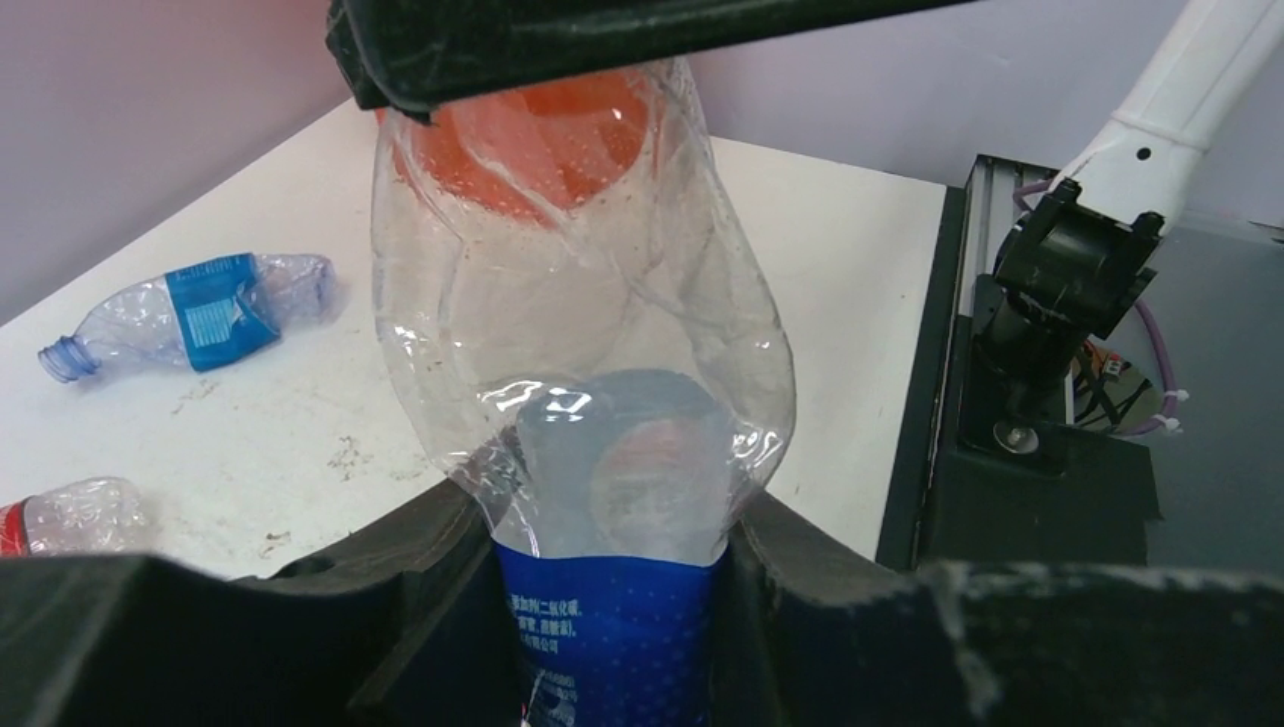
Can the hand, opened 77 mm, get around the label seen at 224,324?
yes
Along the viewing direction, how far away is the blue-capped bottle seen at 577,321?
109 mm
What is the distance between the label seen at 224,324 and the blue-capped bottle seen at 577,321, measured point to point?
508 mm
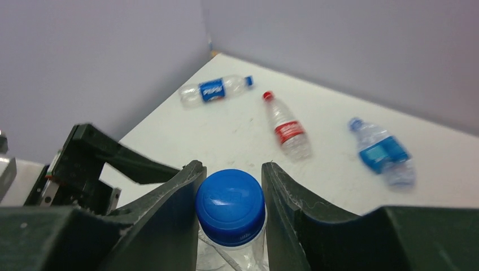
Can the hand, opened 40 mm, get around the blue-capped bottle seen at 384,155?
no
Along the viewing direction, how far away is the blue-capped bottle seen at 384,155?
560 mm
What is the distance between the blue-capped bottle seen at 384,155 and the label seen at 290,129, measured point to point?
224 mm
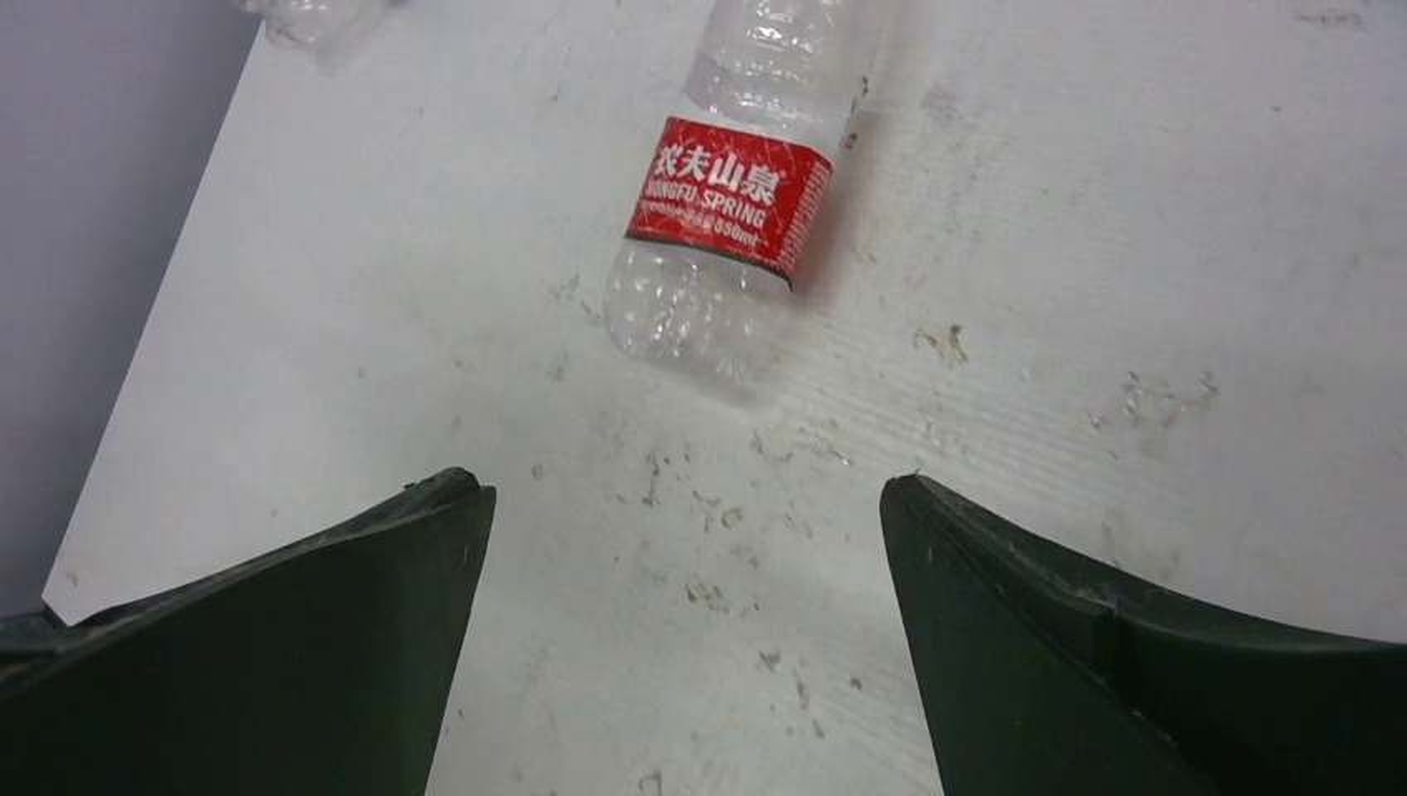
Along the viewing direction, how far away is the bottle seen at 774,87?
276 mm
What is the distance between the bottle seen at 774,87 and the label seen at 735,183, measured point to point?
51 mm
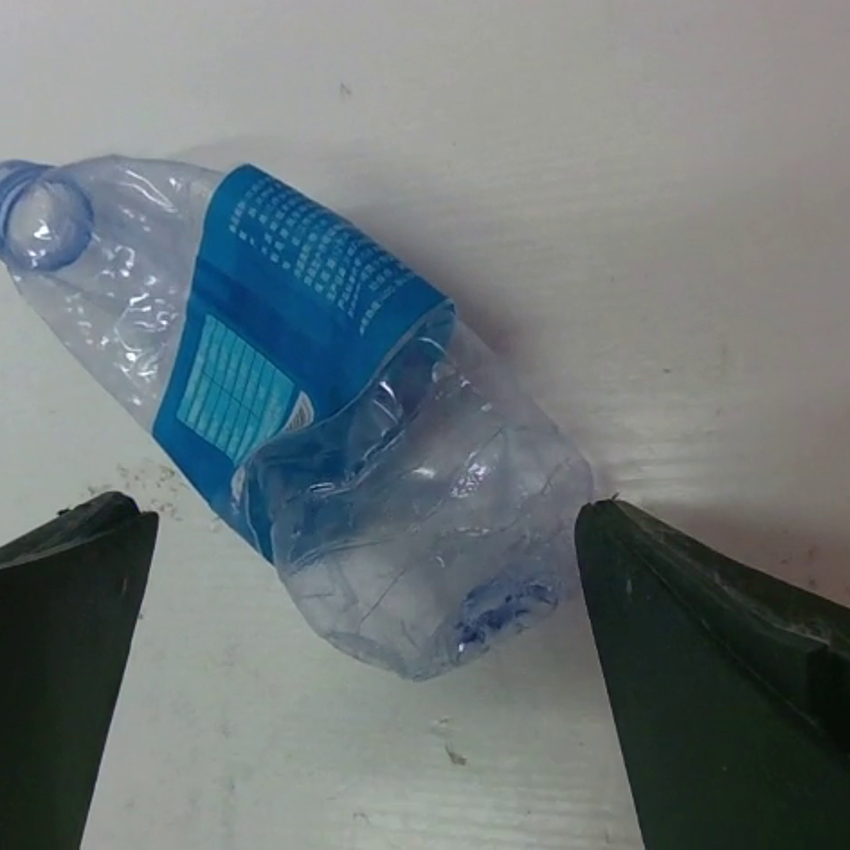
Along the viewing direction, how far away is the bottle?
174 mm
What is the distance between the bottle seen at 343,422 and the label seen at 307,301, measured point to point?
28 mm
